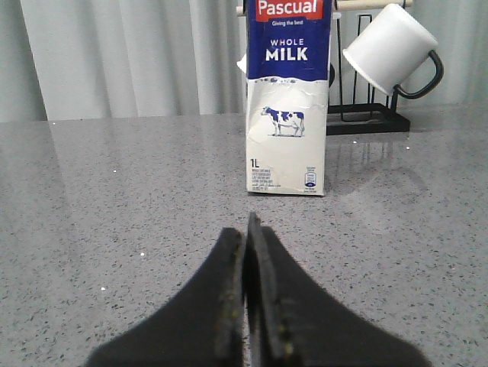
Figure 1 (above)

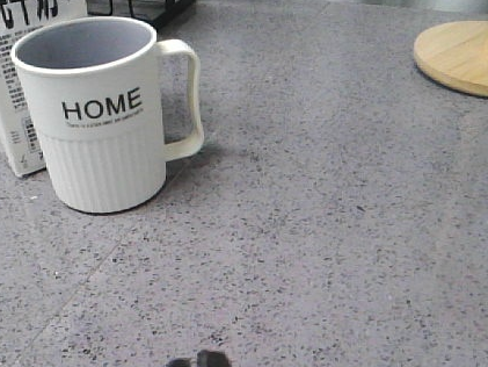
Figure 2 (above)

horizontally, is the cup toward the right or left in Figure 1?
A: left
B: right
B
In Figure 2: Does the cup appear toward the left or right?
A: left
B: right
A
